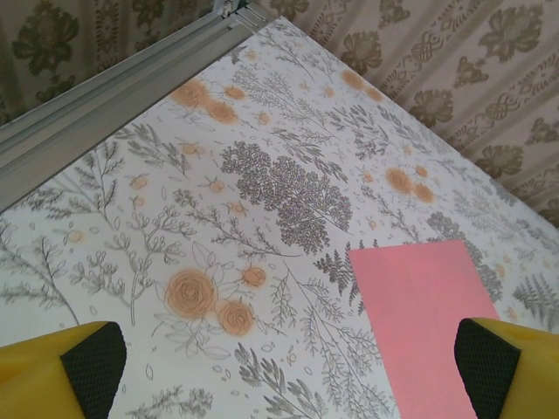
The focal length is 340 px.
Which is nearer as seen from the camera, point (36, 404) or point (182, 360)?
point (36, 404)

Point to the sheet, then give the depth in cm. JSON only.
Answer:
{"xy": [424, 324], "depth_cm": 35.2}

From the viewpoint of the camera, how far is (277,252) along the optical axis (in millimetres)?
322

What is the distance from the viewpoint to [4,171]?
26.5 cm

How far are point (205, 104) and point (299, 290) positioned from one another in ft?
0.736

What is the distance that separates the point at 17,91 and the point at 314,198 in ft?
0.995

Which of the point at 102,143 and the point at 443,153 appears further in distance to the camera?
the point at 443,153

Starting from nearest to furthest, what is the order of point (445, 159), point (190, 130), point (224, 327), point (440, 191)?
1. point (224, 327)
2. point (190, 130)
3. point (440, 191)
4. point (445, 159)

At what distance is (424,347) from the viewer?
33.8cm

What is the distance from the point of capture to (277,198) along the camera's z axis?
0.353m

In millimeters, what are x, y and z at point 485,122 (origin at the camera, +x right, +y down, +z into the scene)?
(310, -134, 516)

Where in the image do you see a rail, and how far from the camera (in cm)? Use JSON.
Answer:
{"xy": [105, 96], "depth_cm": 34.5}

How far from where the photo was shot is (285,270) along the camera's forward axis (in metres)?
0.316

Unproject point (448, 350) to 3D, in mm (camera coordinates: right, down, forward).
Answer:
(172, 145, 349)

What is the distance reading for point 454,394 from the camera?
32.6 centimetres

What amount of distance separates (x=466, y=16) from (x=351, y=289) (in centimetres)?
39.0

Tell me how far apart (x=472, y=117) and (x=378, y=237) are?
0.286 meters

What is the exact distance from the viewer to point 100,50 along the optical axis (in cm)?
37.2

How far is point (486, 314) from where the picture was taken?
39.6cm
